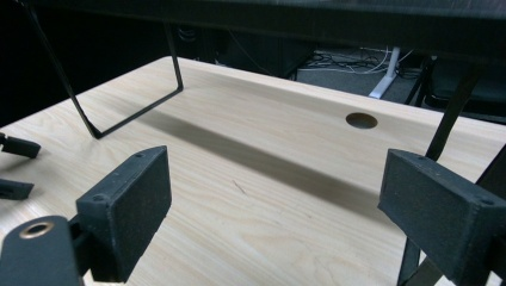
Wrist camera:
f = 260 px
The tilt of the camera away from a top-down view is 52°.
